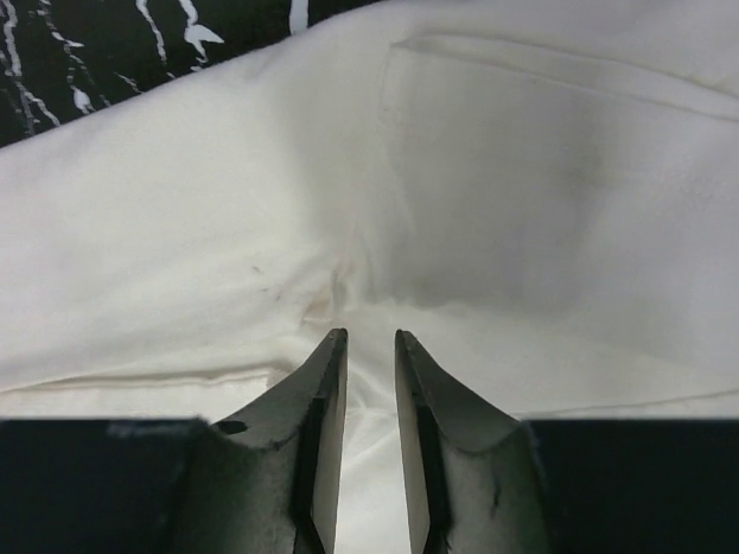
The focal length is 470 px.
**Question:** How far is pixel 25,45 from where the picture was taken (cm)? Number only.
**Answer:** 17.5

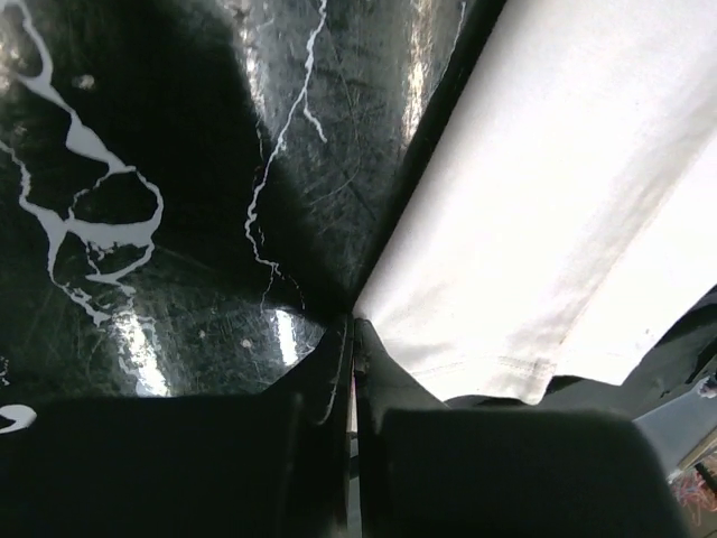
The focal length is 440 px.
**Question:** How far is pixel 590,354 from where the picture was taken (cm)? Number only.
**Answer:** 24.6

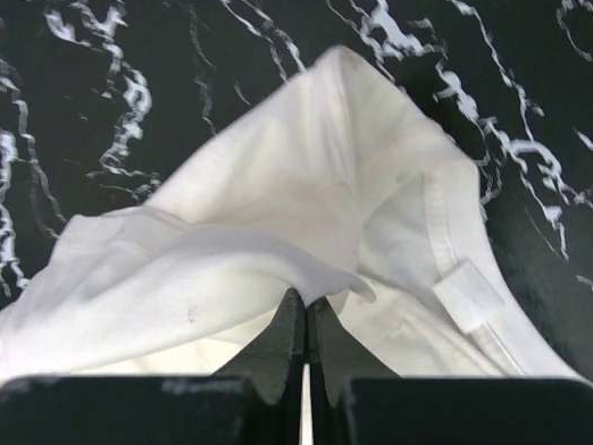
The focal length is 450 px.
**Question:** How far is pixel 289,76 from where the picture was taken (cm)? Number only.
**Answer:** 26.3

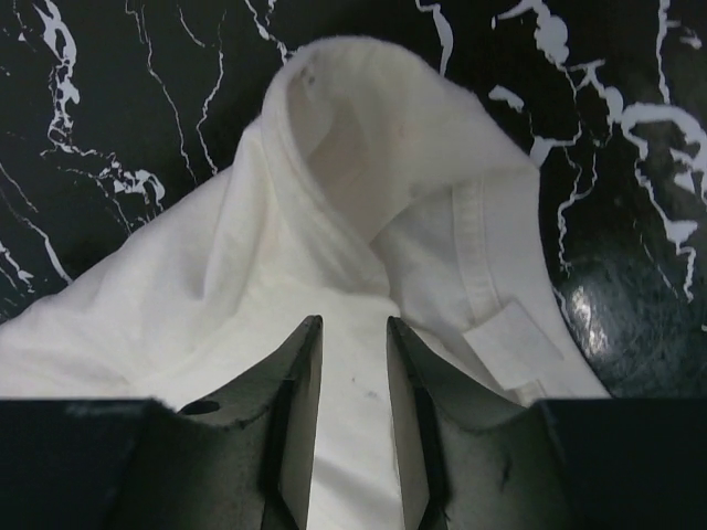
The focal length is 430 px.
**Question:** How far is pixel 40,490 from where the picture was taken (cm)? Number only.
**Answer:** 3.0

